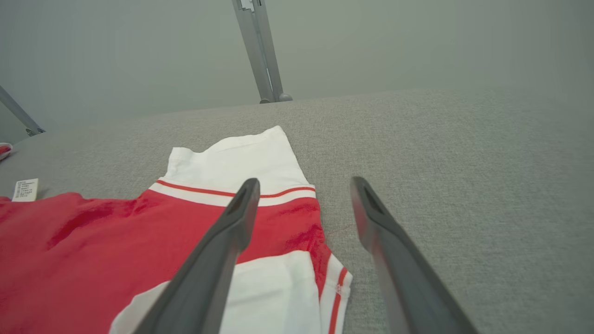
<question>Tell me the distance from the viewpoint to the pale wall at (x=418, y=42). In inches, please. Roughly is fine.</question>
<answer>19 inches</answer>
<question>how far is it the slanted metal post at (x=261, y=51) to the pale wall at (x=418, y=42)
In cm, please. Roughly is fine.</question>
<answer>35 centimetres</answer>
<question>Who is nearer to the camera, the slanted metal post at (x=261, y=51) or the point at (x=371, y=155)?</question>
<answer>the point at (x=371, y=155)</answer>
